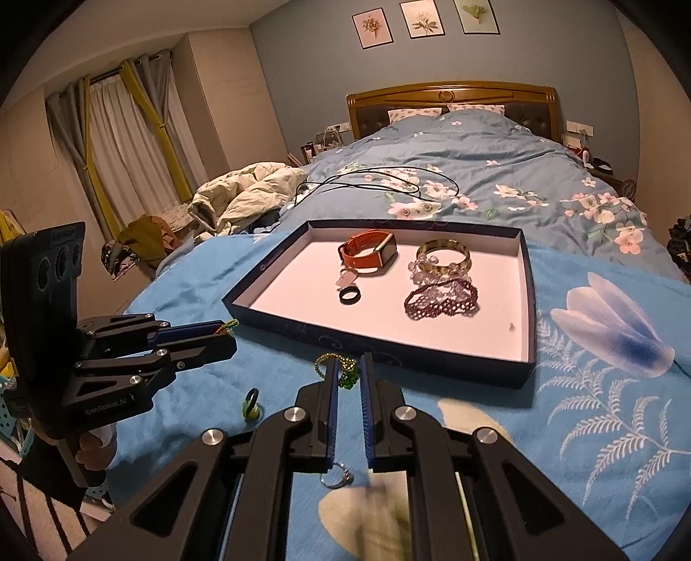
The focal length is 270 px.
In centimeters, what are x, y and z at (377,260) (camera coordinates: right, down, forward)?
(3.4, -4.2, 28.8)

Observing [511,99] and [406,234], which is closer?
[406,234]

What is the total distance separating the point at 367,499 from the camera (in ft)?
0.416

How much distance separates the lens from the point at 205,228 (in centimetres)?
75.2

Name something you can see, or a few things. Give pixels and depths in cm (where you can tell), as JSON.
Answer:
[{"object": "floral duvet", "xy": [496, 172], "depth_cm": 79.1}, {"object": "black cable", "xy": [388, 177]}, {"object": "blue flowered blanket", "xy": [605, 388]}, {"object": "green beaded necklace", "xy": [345, 367]}, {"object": "wooden headboard", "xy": [454, 92], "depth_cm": 147.3}]

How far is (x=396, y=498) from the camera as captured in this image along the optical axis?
123mm

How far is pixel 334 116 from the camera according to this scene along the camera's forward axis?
2.166m

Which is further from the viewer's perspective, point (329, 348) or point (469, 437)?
point (329, 348)

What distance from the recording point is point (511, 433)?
0.132 metres

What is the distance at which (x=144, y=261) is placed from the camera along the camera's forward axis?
160.2cm

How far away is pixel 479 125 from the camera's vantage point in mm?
1235

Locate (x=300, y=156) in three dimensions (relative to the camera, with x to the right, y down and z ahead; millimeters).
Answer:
(-529, -1626, 2678)

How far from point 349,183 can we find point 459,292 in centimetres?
56.6

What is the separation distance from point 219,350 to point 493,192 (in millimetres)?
836

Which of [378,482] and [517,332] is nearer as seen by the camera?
[378,482]

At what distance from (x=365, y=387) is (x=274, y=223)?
825mm

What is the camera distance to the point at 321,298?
0.932 feet

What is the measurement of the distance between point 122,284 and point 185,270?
171.6 centimetres
